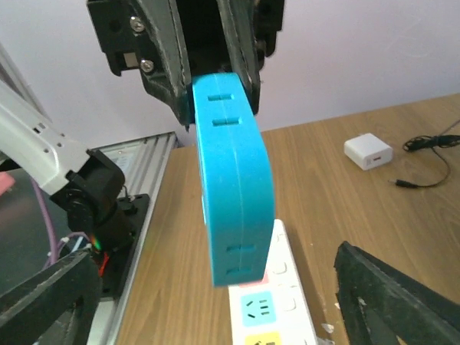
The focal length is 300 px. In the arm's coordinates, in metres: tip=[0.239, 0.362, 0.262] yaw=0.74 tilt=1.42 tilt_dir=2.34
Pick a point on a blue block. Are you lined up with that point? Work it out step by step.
Blue block: at (234, 160)
Spot straight below the gripper: (217, 266)
Offset right in the picture ~ 0.013 m
Offset up in the picture ~ 0.002 m
Picture right, in the arm's axes = (cos(yaw), sin(yaw)) = (cos(0.74), sin(0.74)) = (0.738, 0.674)
Picture up, in the arm's axes = (-sin(yaw), cos(yaw)) = (-0.674, 0.738)
Move = offset right * picture right + offset up * picture up = 0.013 * (0.738, 0.674) + 0.002 * (-0.674, 0.738) = (0.008, 0.010) m
Target = tip + move = (0.239, 0.362) + (0.008, 0.010) = (0.247, 0.372) m
Distance to move = sqrt(0.008**2 + 0.010**2) = 0.013 m
Lined up (within 0.02 m)? 0.013 < 0.02, so yes
